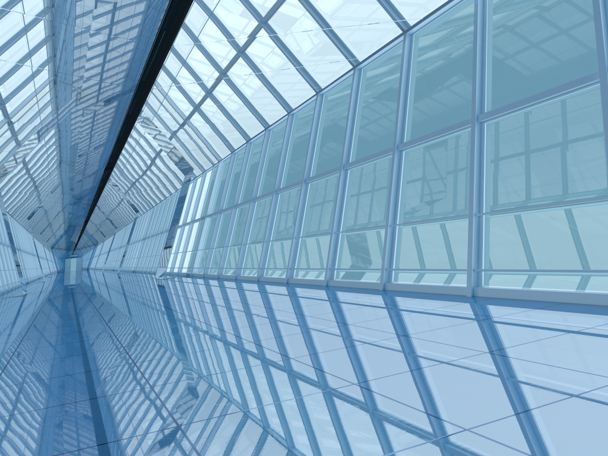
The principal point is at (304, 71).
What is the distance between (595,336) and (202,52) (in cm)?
585

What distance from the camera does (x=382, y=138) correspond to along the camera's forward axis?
41970mm

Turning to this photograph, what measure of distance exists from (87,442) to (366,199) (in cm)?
3630

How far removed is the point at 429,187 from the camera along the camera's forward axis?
4268 cm

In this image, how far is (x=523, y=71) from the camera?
173ft

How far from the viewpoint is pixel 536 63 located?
53.3 m

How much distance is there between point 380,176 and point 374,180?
89 centimetres

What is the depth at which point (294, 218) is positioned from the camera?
32001 millimetres

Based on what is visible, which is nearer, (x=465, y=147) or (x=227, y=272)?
(x=227, y=272)

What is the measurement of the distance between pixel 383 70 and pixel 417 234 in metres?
14.7

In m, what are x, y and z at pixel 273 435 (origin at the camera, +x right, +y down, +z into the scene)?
(-0.14, 1.63, 2.25)

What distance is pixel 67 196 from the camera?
74.2ft

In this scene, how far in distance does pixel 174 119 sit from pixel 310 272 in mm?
22983

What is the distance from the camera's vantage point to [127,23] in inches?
251

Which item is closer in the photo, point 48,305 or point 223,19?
point 223,19

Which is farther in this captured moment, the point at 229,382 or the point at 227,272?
the point at 227,272

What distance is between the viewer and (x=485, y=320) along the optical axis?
14.7ft

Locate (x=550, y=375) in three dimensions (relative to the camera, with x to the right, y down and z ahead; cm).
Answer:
(133, 164, 271)

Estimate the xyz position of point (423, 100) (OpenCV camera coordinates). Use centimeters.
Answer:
(1110, 273, 4688)

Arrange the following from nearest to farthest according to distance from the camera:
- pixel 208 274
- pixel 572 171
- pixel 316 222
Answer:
pixel 208 274 < pixel 316 222 < pixel 572 171

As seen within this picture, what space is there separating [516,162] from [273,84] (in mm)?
44254

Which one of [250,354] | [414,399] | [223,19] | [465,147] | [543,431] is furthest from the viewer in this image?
[465,147]

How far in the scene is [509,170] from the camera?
48079 mm
